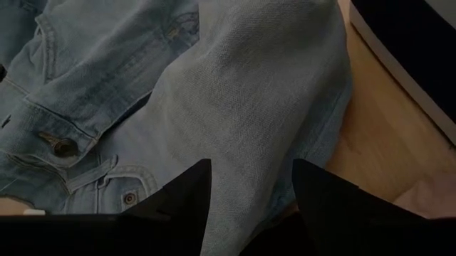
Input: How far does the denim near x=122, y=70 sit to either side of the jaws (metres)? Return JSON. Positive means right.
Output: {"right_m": -0.105}
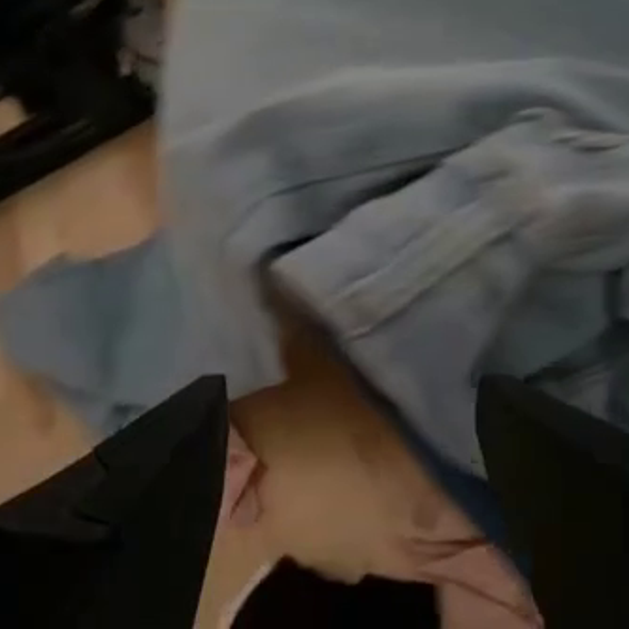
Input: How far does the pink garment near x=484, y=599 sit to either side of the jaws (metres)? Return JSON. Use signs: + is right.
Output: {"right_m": 0.103}
